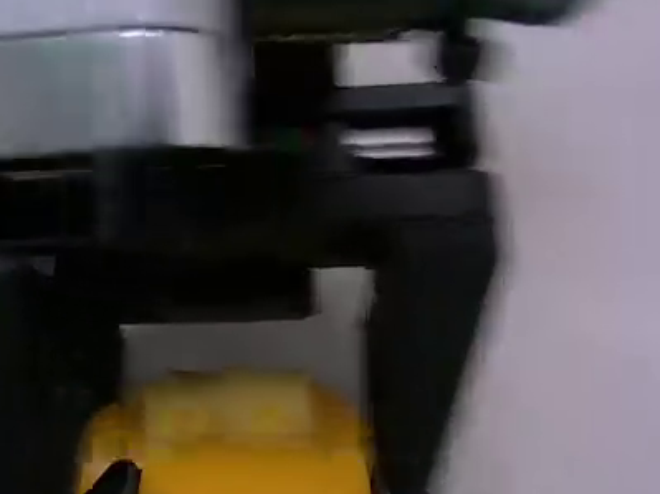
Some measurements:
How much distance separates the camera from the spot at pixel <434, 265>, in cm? I'd say 11.0 centimeters.
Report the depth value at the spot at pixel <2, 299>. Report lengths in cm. 10.6 centimeters.
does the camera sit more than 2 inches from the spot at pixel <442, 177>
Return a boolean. True
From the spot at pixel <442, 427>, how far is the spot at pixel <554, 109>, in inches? My estimate is 8.0 inches.
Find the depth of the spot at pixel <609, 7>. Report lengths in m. It's about 0.350 meters away.
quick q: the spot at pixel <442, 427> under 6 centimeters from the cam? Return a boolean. False
